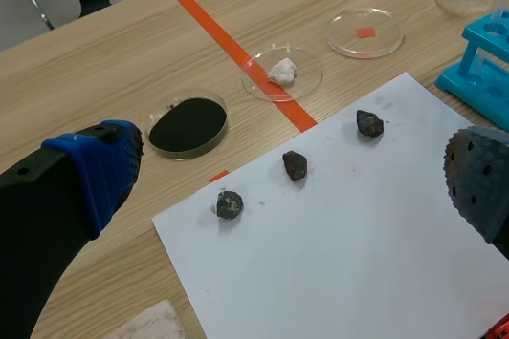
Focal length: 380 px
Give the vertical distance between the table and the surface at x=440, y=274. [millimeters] Approx. 0 millimetres
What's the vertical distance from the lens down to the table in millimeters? Approx. 291 millimetres
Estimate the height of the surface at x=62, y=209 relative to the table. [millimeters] Approx. 223 millimetres
